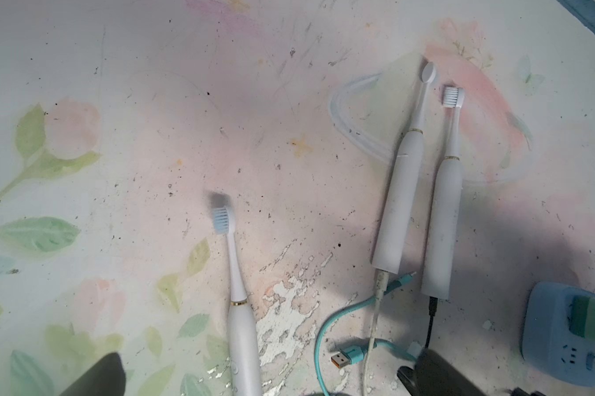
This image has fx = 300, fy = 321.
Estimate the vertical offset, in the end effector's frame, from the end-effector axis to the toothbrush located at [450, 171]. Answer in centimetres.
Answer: 3.7 cm down
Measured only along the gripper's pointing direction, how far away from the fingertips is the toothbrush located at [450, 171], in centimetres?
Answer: 21.9 cm
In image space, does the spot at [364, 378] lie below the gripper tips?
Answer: yes
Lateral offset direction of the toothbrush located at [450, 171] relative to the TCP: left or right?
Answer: right
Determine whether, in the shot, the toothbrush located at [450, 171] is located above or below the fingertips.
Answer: above
